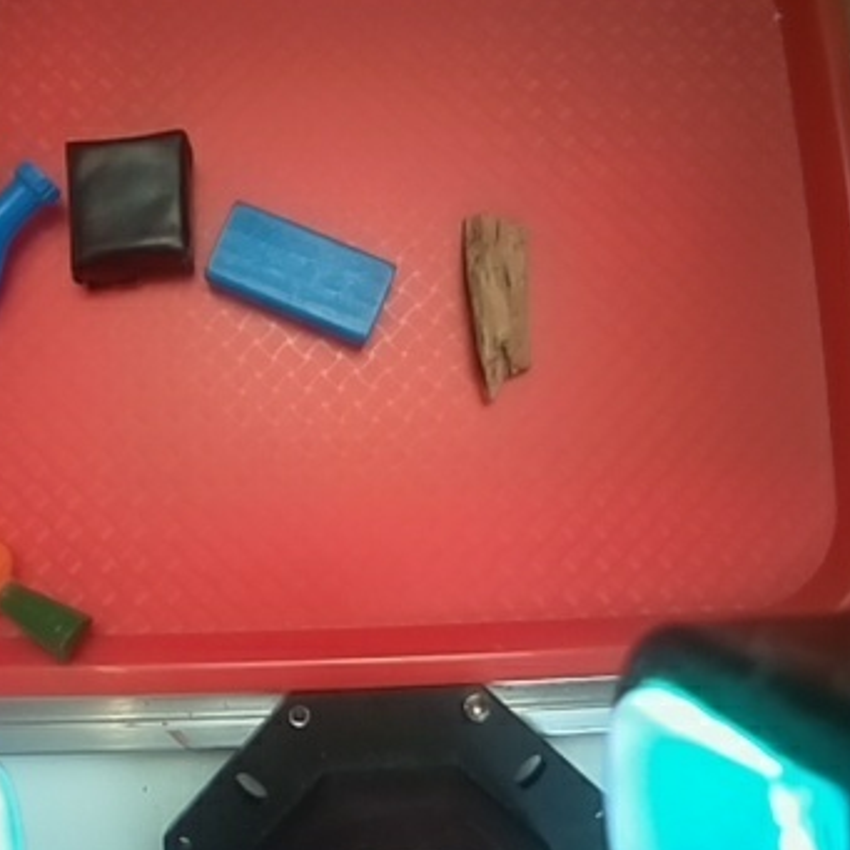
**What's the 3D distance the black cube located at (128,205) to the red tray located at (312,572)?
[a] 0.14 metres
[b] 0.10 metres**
a

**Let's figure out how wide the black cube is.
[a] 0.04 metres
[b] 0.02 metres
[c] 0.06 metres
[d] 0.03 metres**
a

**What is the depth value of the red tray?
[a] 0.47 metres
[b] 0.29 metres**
b

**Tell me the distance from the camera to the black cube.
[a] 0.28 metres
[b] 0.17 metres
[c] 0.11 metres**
a

